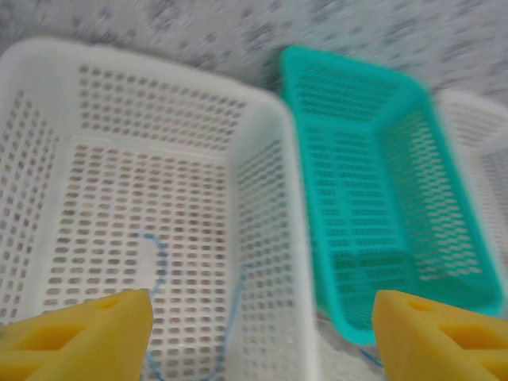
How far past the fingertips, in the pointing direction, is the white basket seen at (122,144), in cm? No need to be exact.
28
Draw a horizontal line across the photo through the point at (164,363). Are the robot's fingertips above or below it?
Above.
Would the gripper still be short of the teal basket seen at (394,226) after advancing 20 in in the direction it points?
No.
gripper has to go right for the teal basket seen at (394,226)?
Yes.
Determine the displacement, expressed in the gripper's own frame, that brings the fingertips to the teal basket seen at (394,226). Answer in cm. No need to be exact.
21 right, 19 down, 35 forward
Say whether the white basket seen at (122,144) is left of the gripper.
Yes.
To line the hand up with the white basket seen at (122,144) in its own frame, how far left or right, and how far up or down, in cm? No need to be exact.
16 left, 4 down
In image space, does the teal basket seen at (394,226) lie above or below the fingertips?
Above.
